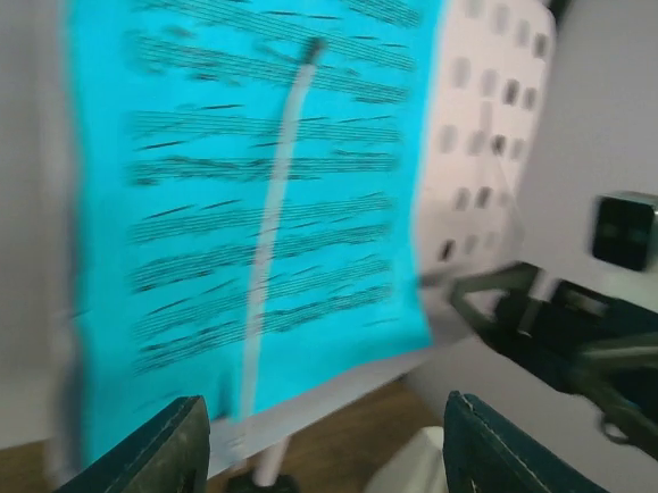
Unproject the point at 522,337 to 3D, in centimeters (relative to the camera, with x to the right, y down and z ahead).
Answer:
(13.3, 6.3, 30.4)

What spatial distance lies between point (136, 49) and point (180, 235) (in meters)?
0.066

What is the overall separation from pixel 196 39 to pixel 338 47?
0.245ft

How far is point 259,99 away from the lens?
7.20 inches

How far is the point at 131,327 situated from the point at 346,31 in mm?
160

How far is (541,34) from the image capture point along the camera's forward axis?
39.1 cm

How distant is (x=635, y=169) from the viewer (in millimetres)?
763

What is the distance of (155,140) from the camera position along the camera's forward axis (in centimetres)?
15.5

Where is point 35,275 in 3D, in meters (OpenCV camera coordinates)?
(-0.375, 0.037, 0.558)

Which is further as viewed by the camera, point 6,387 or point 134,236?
point 6,387

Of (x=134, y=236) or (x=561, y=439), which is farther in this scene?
(x=561, y=439)

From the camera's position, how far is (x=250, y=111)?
0.595ft

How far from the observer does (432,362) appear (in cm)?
108.5

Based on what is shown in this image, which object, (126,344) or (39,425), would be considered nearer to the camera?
(126,344)

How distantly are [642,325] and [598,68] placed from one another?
74.5 centimetres

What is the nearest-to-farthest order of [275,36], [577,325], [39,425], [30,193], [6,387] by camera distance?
[275,36], [577,325], [30,193], [6,387], [39,425]

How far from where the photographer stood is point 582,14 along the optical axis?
83.1 cm

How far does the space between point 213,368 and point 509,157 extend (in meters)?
0.326

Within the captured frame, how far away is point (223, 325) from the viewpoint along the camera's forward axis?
198 mm

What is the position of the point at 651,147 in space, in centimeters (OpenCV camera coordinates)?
(54.0, -16.6, 74.7)

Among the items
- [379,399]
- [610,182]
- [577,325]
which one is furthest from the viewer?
[379,399]

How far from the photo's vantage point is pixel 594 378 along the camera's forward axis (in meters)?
0.198

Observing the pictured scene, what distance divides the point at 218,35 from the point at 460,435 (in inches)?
5.94
